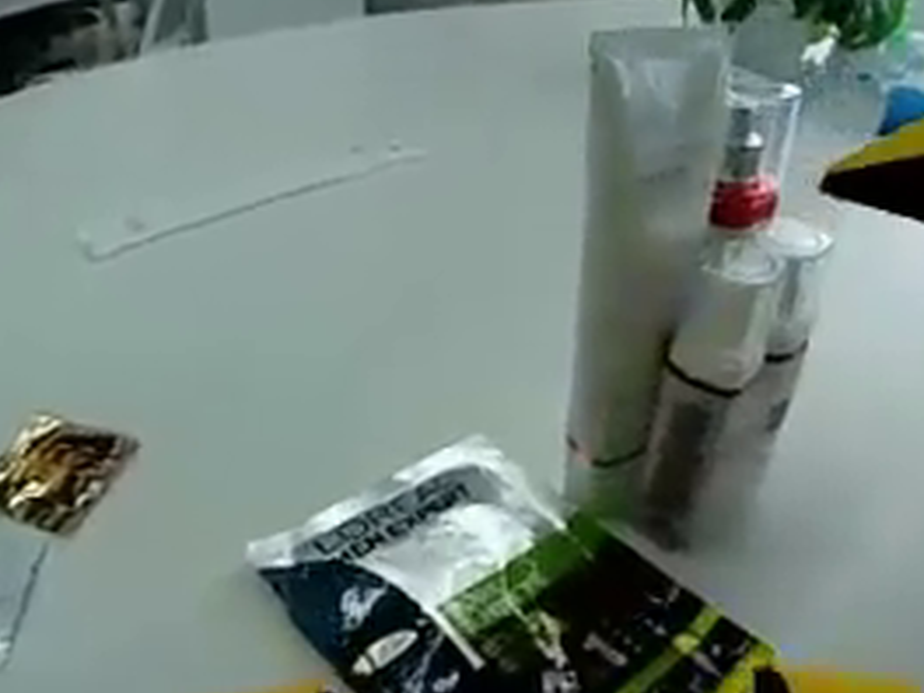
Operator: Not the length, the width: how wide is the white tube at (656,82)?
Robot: About 36 millimetres
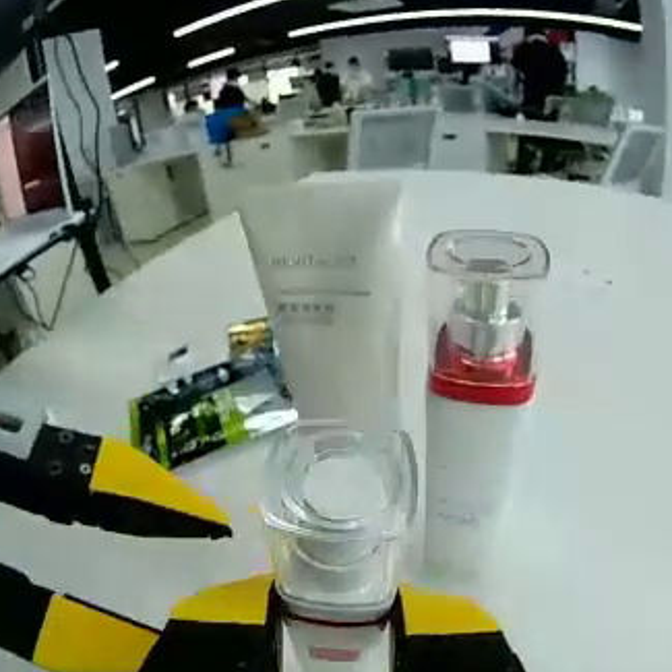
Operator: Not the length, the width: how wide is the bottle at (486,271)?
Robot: About 35 millimetres
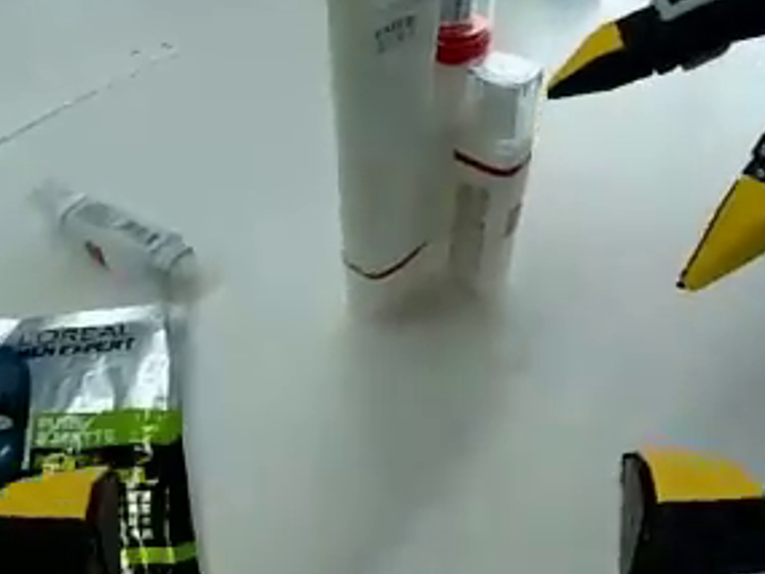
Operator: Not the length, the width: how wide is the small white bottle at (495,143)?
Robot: About 31 millimetres
